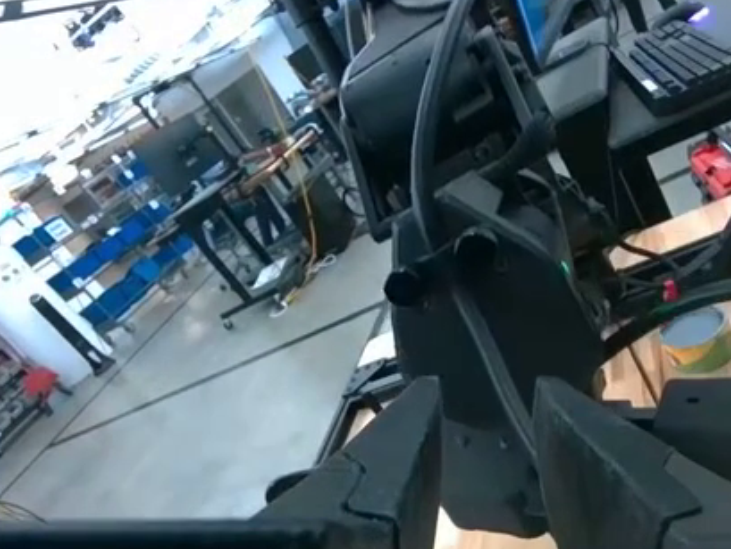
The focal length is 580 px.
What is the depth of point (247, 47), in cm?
548.6
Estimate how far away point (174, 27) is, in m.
5.336
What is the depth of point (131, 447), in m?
3.926
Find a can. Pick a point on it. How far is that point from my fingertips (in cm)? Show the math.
Where the fingertips would meet: at (489, 402), depth: about 11.0 cm
Can: at (699, 338), depth: about 52.4 cm
Ahead = object depth - fingertip depth = 52.4 - 11.0 = 41.4 cm
Right of the fingertips: about 22.9 cm
Down from the fingertips: about 1.5 cm
Distance = sqrt(ahead^2 + right^2 + down^2) = sqrt(41.4^2 + 22.9^2 + 1.5^2) = 47.3 cm
